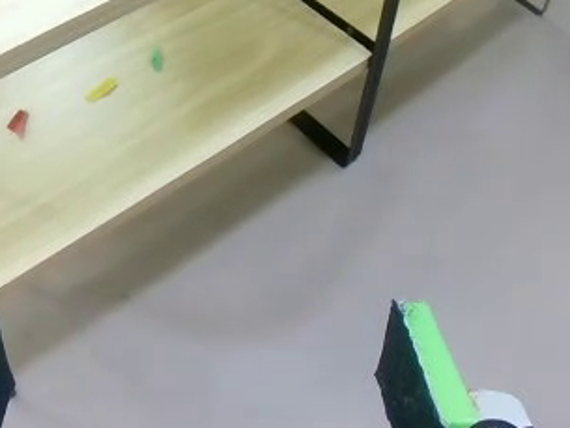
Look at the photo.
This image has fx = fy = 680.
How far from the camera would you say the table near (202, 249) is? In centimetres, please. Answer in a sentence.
From the lens, the table near (202, 249) is about 63.8cm away.
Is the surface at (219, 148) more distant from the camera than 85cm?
no
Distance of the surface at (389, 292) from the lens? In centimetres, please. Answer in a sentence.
Looking through the camera, the surface at (389, 292) is about 63.3cm away.
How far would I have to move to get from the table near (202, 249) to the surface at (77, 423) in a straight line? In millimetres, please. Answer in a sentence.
From the table near (202, 249) to the surface at (77, 423) it is 201mm.
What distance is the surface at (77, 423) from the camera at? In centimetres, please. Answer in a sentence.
The camera is separated from the surface at (77, 423) by 53.4cm.
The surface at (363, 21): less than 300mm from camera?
no
